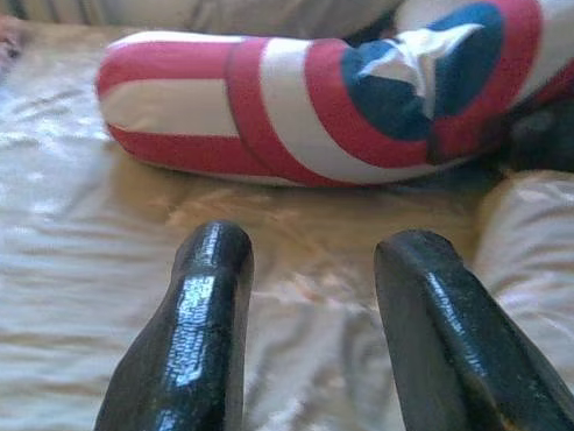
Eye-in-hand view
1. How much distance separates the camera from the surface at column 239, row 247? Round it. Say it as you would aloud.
Nine centimetres.
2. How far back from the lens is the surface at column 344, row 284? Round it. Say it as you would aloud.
Fifty-five centimetres.
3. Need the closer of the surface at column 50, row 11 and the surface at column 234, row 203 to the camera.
The surface at column 234, row 203.
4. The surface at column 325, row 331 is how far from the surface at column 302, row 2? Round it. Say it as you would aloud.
Eighty-four centimetres.
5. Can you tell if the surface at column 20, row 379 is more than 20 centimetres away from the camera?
Yes.
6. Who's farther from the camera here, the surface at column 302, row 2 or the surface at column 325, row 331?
The surface at column 302, row 2.
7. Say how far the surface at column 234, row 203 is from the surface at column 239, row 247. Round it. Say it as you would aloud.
Fifty-eight centimetres.
